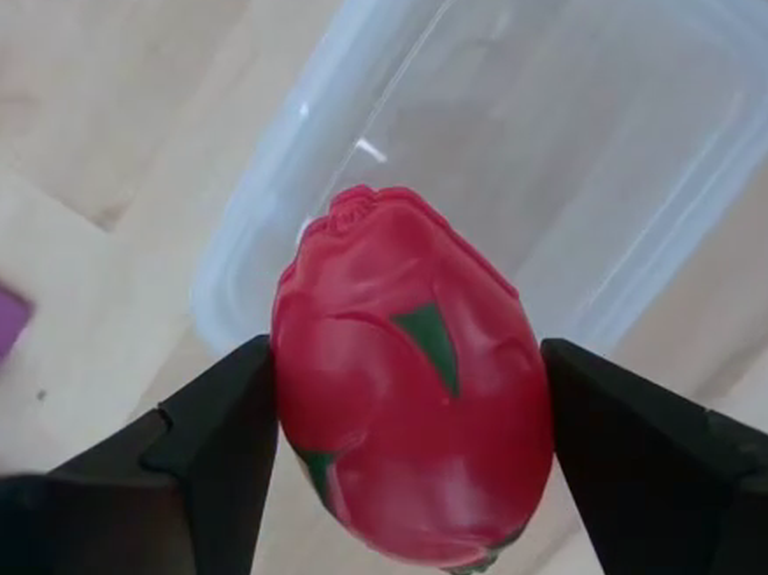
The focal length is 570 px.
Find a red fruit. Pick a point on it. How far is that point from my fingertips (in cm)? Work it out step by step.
Where the fingertips would meet: pixel (422, 370), depth ≈ 11.0 cm
Red fruit: pixel (409, 367), depth ≈ 8.6 cm
Forward = object depth - fingertip depth = 8.6 - 11.0 = -2.4 cm
Right of the fingertips ≈ -0.4 cm
Down from the fingertips ≈ -0.4 cm
Straight-line distance = sqrt(forward^2 + right^2 + down^2) = sqrt((-2.4)^2 + (-0.4)^2 + (-0.4)^2) = 2.5 cm
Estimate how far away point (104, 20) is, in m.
0.21
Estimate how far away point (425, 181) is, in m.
0.22
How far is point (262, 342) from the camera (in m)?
0.10
